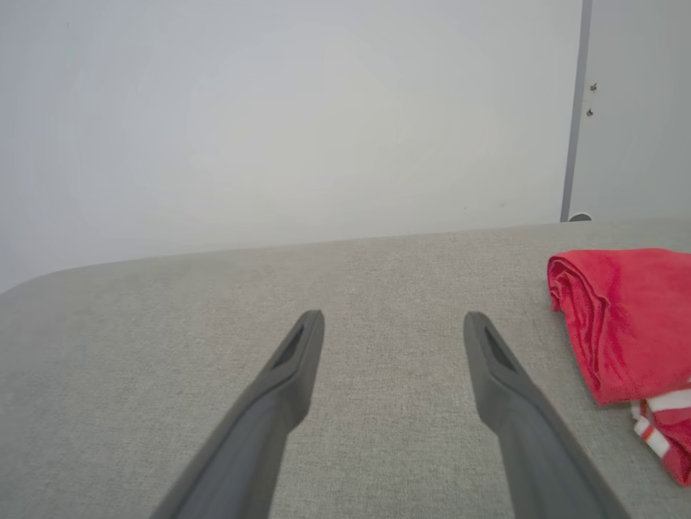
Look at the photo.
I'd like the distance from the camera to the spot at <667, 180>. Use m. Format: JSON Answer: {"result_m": 0.57}
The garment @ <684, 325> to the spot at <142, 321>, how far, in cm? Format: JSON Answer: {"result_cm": 46}
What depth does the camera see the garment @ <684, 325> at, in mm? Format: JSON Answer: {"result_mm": 189}
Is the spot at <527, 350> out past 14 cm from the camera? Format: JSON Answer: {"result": true}
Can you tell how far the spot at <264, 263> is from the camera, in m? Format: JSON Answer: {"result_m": 0.45}
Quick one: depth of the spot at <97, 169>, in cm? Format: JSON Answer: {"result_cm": 73}
